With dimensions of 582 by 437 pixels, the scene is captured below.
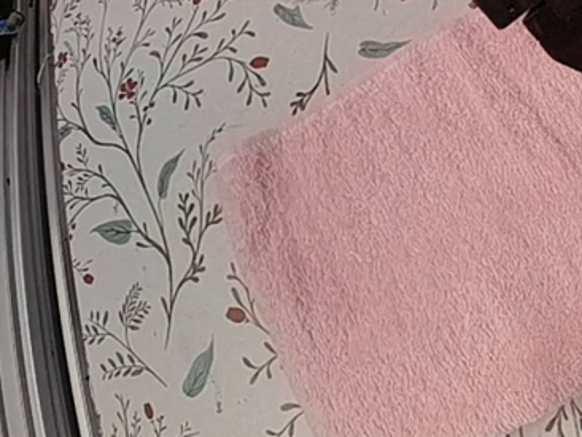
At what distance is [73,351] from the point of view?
289mm

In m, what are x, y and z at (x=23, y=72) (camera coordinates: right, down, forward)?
(-0.219, -0.121, 0.397)

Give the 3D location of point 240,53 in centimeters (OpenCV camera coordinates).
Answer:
(-2.7, -9.2, 29.0)

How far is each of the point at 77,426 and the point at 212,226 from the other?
0.484ft

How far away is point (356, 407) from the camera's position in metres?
0.204

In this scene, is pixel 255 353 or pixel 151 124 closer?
pixel 255 353

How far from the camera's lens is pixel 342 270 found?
22.4 cm

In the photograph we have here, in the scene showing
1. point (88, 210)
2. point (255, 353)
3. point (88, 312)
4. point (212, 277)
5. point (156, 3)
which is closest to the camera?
point (255, 353)

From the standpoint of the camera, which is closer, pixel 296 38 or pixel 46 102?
pixel 296 38

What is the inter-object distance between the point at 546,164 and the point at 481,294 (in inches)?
2.21

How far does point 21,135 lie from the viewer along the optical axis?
1.220 feet

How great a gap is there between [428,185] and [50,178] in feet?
0.820

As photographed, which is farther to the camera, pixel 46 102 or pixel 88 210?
pixel 46 102

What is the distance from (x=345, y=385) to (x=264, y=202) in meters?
0.090

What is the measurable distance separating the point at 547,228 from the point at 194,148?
18.3cm

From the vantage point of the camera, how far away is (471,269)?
19.8 centimetres

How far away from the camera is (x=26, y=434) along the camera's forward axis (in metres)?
0.292

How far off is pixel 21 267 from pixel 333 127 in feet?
0.750

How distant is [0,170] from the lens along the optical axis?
0.374 m

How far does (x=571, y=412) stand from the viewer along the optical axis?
17.4 centimetres

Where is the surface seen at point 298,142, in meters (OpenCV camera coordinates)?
(0.003, -0.035, 0.249)

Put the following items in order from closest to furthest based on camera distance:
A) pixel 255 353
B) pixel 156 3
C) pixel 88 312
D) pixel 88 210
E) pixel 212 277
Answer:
pixel 255 353
pixel 212 277
pixel 88 312
pixel 88 210
pixel 156 3

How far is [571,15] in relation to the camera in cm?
14.7
